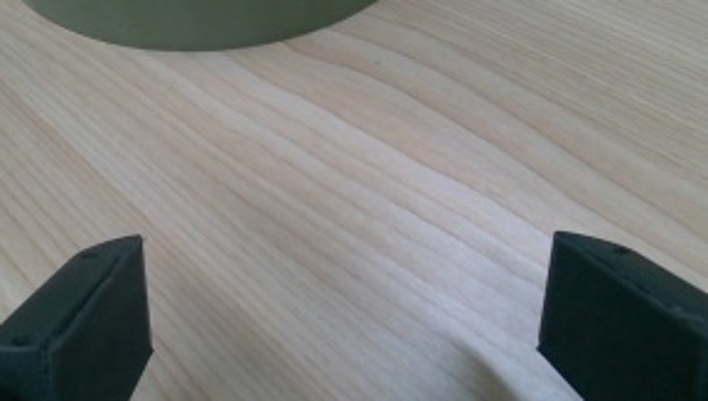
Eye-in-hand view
[INFO] camera proximity pixel x=254, y=23 vs pixel x=692, y=385: pixel x=692, y=385
[INFO] pixel x=524, y=266-pixel x=70, y=57 closer to camera: pixel x=524, y=266
[INFO] pixel x=485, y=45 observed depth: 6.8 inches
